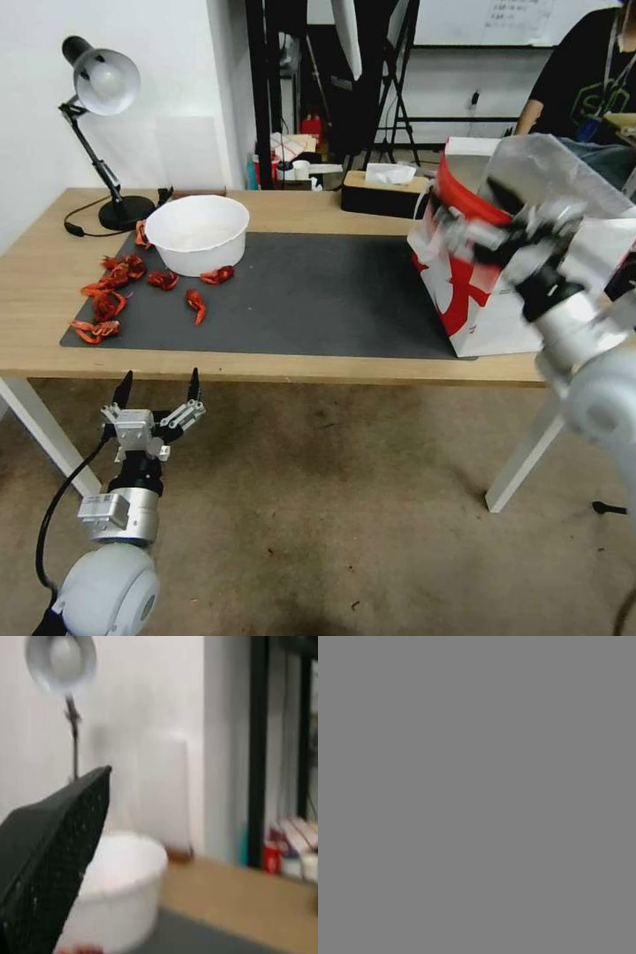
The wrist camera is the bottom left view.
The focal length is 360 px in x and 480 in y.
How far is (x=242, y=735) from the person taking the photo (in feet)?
3.35

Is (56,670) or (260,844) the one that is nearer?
(56,670)

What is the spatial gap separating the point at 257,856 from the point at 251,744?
24.4 centimetres

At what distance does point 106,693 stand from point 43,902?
38.30 inches

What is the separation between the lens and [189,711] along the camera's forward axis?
0.87 m

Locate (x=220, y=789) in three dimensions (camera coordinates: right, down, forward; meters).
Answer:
(0.167, -0.010, 0.958)

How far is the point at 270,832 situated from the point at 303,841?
158 millimetres

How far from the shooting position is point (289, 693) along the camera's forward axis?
114.7 centimetres

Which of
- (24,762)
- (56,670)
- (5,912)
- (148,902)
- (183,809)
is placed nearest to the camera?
(5,912)

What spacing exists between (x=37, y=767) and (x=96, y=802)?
47.25 inches

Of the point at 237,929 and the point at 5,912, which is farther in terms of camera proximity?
the point at 237,929

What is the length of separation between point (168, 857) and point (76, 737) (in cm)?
34.2

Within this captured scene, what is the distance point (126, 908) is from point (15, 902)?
51.5 cm

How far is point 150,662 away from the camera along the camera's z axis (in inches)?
36.19

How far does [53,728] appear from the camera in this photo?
117.3 cm

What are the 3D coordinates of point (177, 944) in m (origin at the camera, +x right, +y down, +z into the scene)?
(0.034, 0.186, 0.614)

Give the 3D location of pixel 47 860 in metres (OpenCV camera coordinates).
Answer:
(-0.024, 0.011, 0.087)

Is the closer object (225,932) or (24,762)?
(225,932)

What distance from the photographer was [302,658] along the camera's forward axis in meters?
1.20

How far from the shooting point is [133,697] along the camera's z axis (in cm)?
97.0

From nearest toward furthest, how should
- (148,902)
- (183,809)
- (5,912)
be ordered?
(5,912) → (148,902) → (183,809)

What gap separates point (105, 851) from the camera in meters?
0.76

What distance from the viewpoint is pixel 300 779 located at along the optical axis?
134.4cm
